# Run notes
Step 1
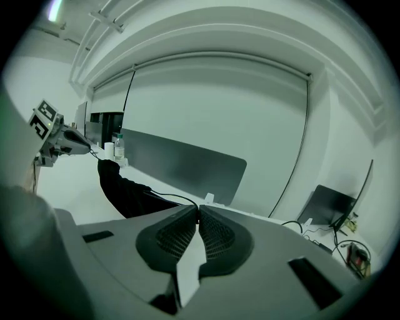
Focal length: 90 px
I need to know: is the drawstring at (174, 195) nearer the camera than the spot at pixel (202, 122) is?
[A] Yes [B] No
A

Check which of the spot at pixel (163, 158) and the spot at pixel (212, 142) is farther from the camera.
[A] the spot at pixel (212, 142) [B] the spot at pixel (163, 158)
A

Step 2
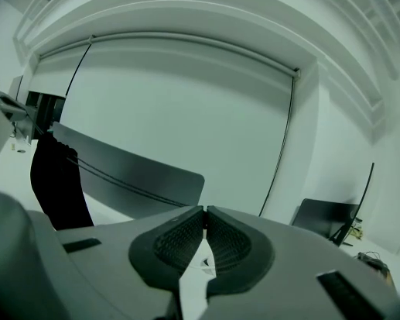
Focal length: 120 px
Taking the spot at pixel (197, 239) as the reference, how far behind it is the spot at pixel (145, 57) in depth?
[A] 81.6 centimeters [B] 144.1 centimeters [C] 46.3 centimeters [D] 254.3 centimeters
C

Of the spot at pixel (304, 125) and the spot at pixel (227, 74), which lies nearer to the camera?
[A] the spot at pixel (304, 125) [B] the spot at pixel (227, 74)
A

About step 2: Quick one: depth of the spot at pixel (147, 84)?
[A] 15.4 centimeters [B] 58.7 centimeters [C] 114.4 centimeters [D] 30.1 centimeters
B

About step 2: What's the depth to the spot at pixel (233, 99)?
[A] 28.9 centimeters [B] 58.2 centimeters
B

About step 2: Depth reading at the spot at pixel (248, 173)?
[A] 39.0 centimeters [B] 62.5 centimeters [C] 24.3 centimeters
B

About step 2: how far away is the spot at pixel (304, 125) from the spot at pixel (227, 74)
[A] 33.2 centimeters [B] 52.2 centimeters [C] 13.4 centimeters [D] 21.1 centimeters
B

